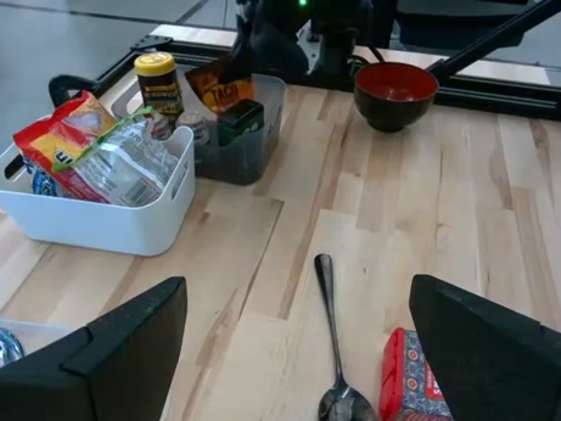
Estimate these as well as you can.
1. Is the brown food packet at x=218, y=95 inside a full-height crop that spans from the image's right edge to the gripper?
no
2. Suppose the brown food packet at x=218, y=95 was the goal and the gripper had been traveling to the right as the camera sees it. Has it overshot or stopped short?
overshot
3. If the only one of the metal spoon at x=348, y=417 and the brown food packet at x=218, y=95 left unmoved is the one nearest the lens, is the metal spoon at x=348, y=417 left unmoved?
yes
